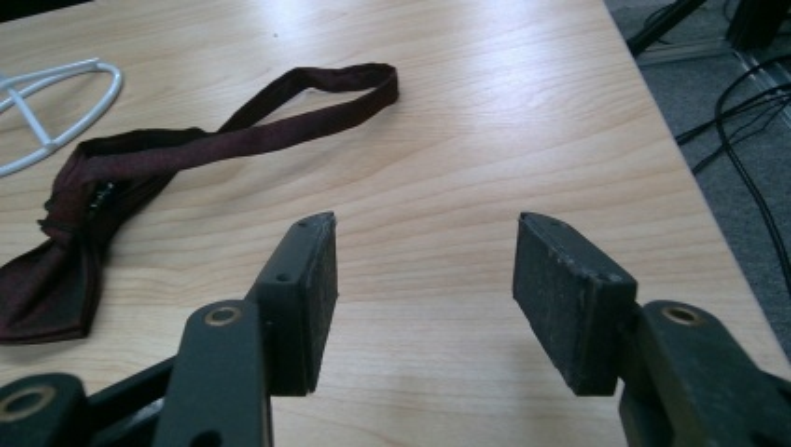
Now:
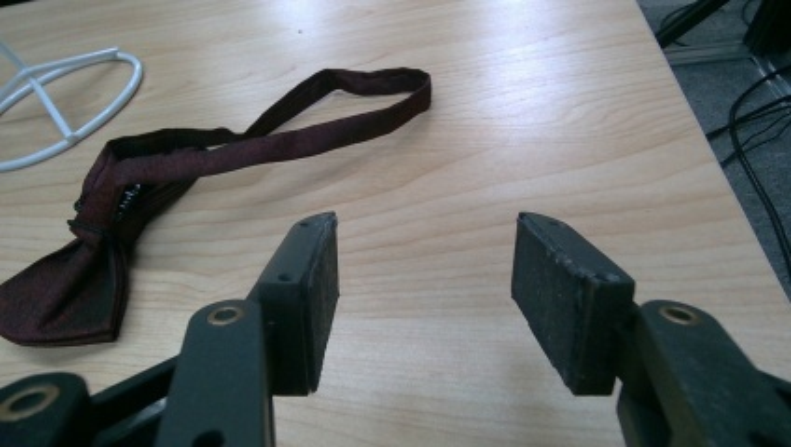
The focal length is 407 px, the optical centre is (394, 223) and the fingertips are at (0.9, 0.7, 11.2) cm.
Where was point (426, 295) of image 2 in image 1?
[392, 279]
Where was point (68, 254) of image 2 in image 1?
[39, 254]
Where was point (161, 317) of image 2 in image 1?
[131, 312]
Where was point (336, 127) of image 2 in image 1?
[302, 121]
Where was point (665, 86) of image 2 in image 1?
[623, 70]
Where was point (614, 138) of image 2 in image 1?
[575, 120]
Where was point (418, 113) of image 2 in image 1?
[386, 106]
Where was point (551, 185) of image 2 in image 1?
[512, 167]
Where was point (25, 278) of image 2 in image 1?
out of view
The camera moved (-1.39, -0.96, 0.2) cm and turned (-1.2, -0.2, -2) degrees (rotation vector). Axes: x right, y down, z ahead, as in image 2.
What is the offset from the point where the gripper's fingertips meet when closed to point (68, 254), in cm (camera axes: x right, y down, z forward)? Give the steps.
Same point in image 1: (39, 254)
Lens distortion: small
Without the rotation = (39, 254) rotated by (1.2, 0.2, 2) degrees = (41, 233)
Parallax in x = 41 - 68 = -27 px
Pixels from centre = 41 - 394 = -353 px
Depth = (focal length * move right - pixels from centre * move ahead) / parallax = (407 * (-1.39) - (-353) * 0.2) / (-27) = (-565.73 - (-70.6)) / (-27) = -495.13 / (-27) = 18.3 cm
Right of the camera ≈ -14.9 cm
Down from the camera ≈ 1.4 cm
From the fingertips = (right, down, depth) - fingertips = (-14.9, 1.4, 18.3) - (0.9, 0.7, 11.2) = (-15.8, 0.7, 7.1) cm
Between the fingers? no
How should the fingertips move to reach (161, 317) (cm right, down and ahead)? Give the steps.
Same point in image 1: (131, 312)
Lens distortion: small
Without the rotation = (131, 312) rotated by (1.2, 0.2, 2) degrees = (131, 294)
Parallax in x = 131 - 161 = -30 px
Pixels from centre = 131 - 394 = -263 px
Depth = (focal length * move right - pixels from centre * move ahead) / parallax = (407 * (-1.39) - (-263) * 0.2) / (-30) = (-565.73 - (-52.6)) / (-30) = -513.13 / (-30) = 17.1 cm
Right of the camera = (x - centre x) * depth / focal length = (161 - 394) * 17.1 / 407 = -9.8 cm
Down from the camera = (y - centre y) * depth / focal length = (317 - 223) * 17.1 / 407 = 3.9 cm
From the fingertips = (right, down, depth) - fingertips = (-9.8, 3.9, 17.1) - (0.9, 0.7, 11.2) = (-10.7, 3.2, 5.9) cm
Between the fingers? no
